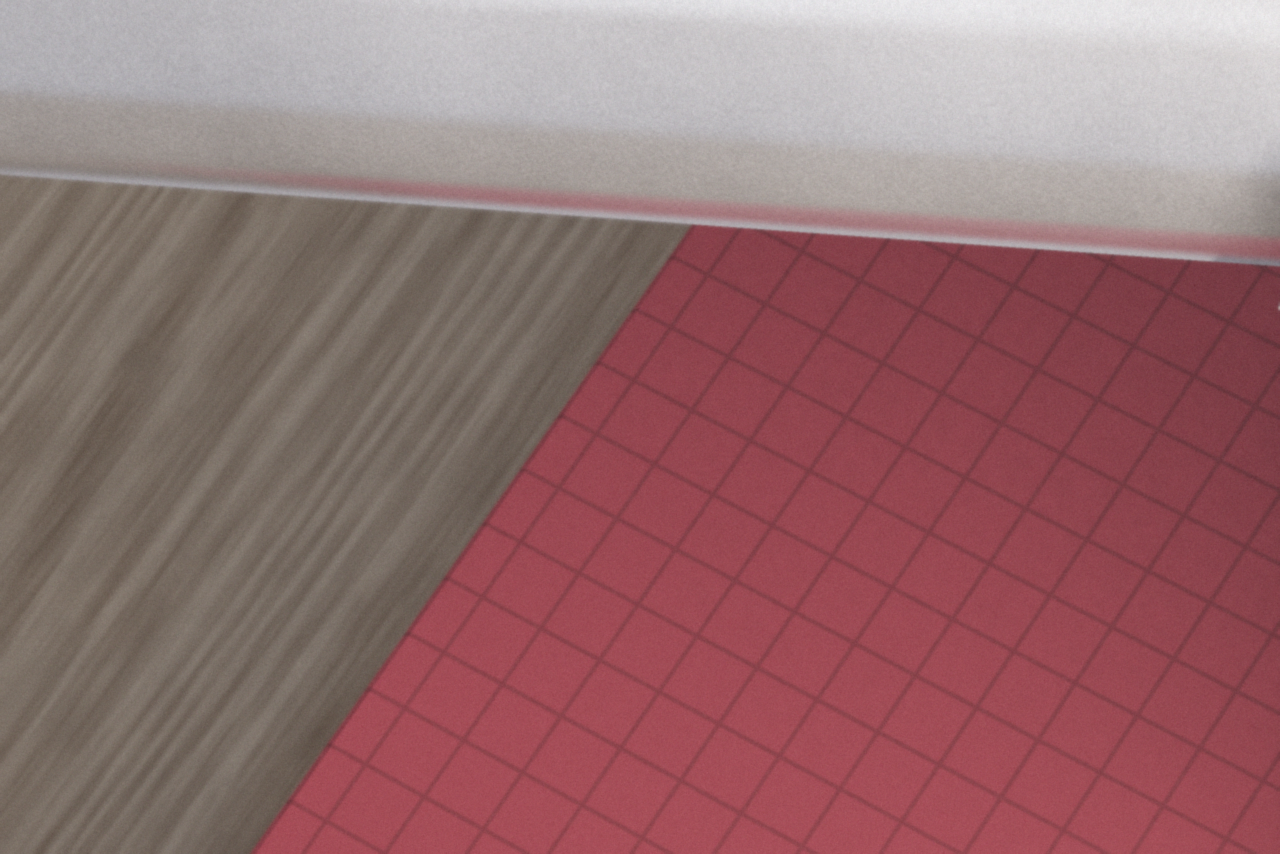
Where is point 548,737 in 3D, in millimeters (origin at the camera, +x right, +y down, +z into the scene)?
(-21, 71, 1323)

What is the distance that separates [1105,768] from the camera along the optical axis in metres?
1.303

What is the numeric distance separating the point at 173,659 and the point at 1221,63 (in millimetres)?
1437

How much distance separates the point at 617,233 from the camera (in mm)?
2316

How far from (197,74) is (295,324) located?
141.1 centimetres

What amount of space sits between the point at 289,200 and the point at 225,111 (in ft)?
4.706

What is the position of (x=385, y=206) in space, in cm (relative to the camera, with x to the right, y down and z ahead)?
(-10.3, -8.9, 233.5)

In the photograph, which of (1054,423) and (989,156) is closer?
(989,156)

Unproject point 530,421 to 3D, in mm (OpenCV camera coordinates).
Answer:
(-43, -2, 2281)

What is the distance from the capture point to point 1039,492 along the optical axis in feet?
4.388

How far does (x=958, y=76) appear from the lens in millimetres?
861

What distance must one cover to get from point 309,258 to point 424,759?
1017 millimetres

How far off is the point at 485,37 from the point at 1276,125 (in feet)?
0.409

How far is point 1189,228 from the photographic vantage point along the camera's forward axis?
86.7 cm

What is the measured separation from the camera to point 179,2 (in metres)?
0.901

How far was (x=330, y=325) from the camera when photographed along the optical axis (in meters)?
2.312

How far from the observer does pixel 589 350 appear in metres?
2.293

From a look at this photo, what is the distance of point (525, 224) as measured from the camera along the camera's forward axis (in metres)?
2.323

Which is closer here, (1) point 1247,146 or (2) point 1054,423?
(1) point 1247,146

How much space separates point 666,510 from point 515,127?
0.459 metres
